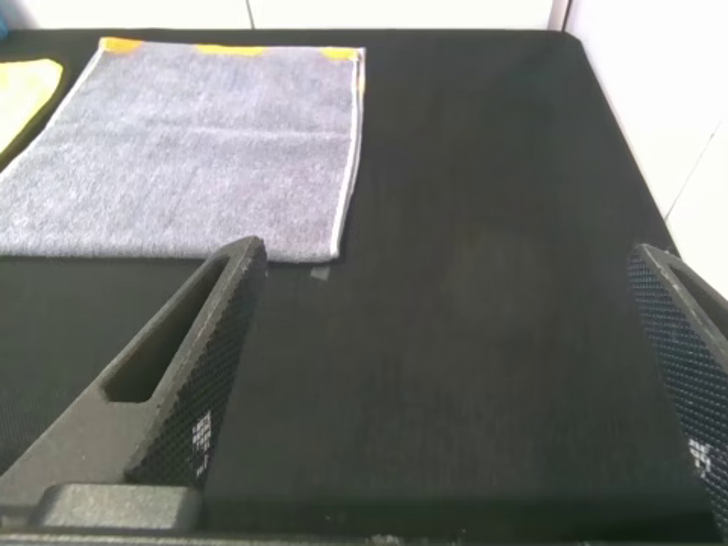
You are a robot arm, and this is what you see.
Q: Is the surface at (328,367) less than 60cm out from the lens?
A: yes
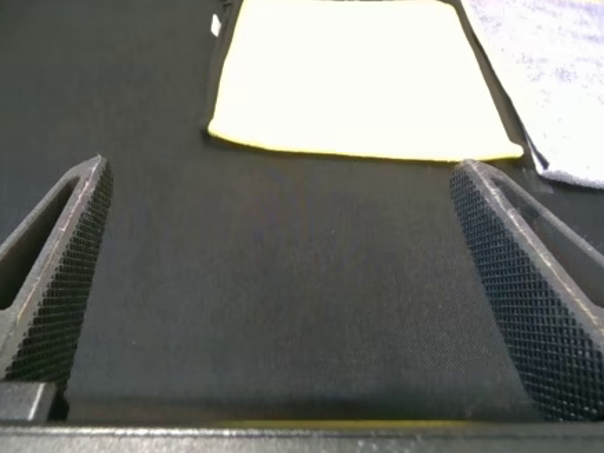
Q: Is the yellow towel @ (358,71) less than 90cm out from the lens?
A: yes
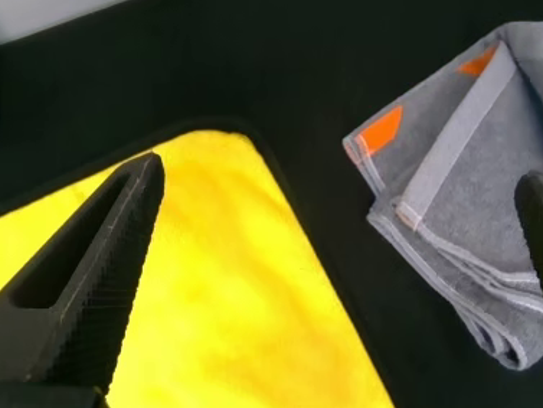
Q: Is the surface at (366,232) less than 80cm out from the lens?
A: yes
